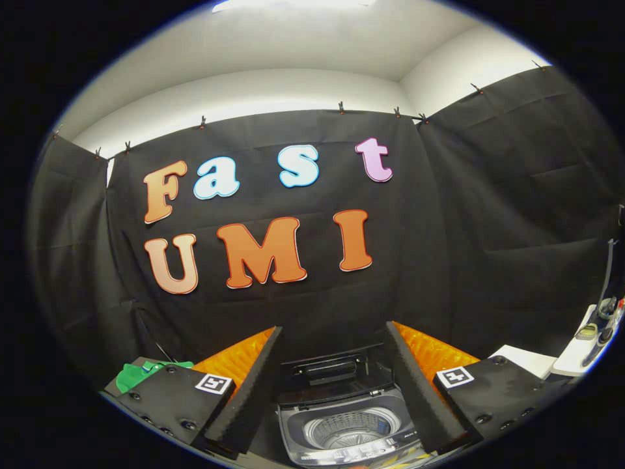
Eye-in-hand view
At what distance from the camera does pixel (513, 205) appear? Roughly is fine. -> I'd say 68cm.
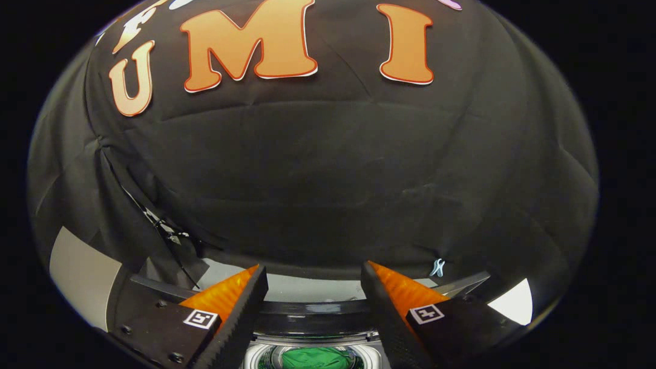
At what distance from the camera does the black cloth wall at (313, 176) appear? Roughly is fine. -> I'd say 64cm.
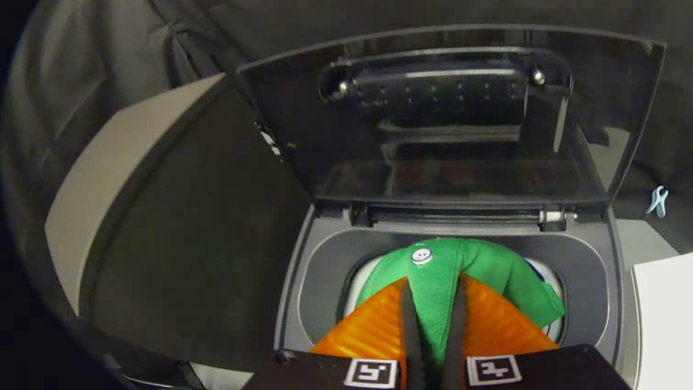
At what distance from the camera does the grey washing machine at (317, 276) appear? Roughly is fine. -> I'd say 37cm.
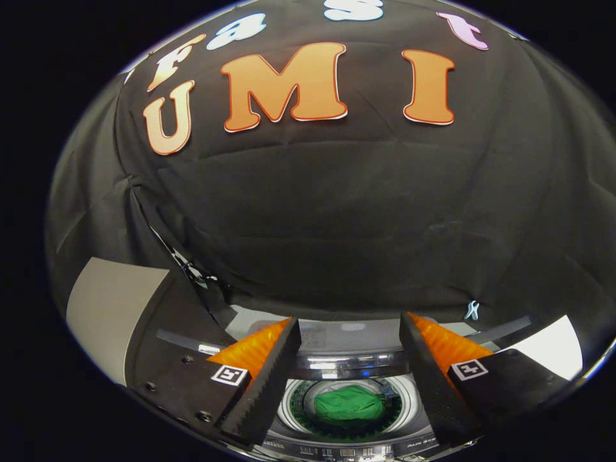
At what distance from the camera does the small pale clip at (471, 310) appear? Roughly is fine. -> I'd say 84cm.
